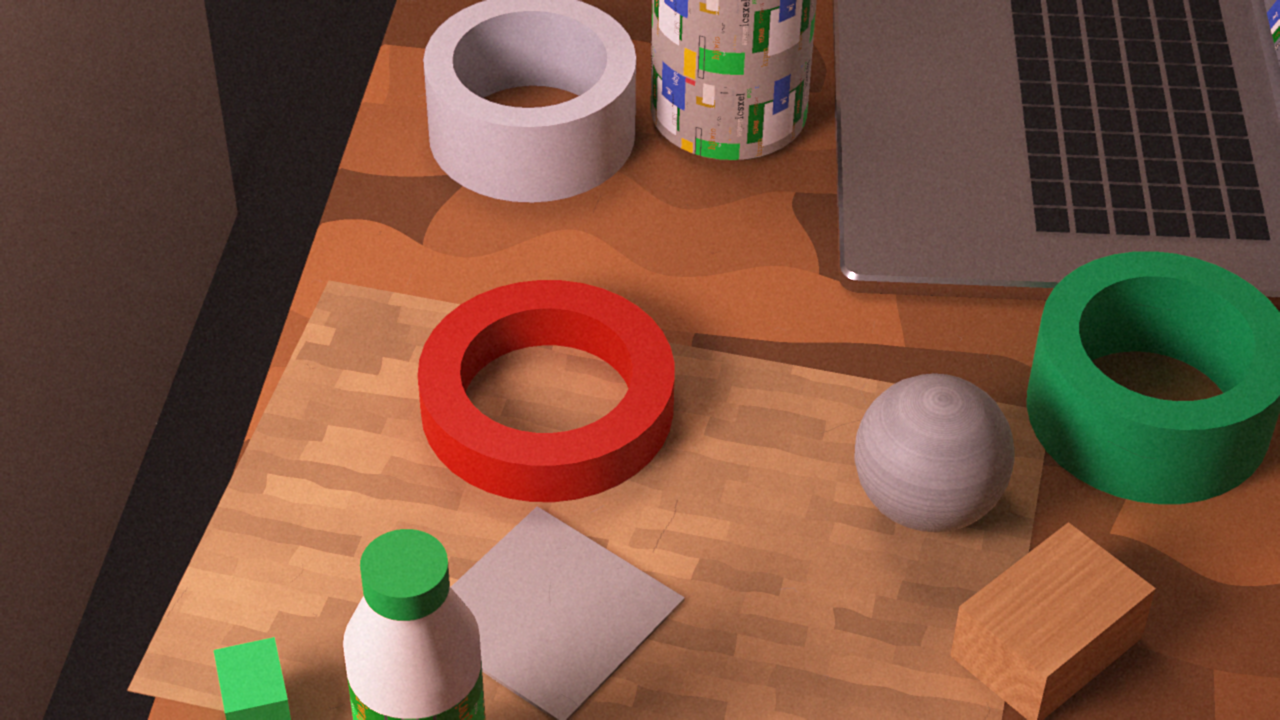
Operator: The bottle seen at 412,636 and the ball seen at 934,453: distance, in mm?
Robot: 251 millimeters
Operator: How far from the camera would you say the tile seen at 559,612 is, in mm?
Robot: 932 millimeters
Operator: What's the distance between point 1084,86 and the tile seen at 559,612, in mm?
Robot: 421 millimeters
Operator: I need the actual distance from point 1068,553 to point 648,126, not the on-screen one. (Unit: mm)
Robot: 349 millimeters
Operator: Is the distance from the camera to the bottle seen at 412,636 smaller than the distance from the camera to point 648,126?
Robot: Yes
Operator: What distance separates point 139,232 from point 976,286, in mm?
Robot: 944 millimeters
